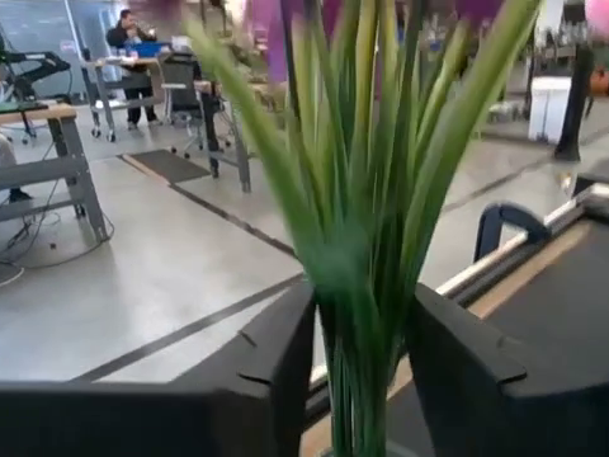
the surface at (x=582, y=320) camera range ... 1.3 feet
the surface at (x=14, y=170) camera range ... 8.4 feet
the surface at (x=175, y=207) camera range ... 11.0 feet
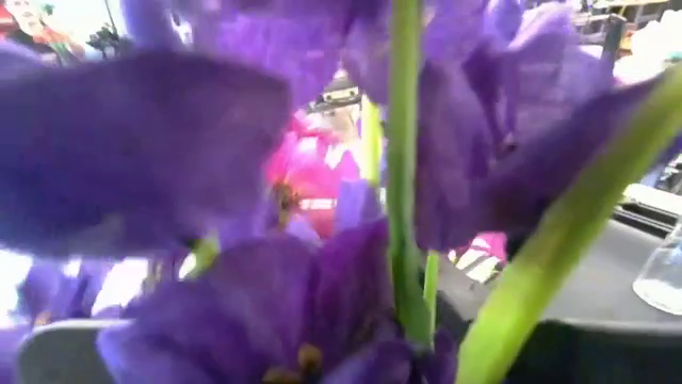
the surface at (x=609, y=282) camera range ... 1.5 feet
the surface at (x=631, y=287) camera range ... 1.5 feet
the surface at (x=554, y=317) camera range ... 1.4 feet
